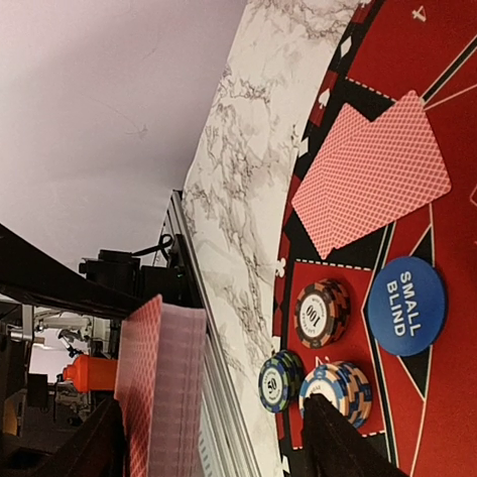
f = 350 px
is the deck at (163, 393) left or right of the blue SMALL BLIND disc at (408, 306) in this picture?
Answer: left
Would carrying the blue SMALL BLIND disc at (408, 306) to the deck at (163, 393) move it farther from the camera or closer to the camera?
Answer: closer
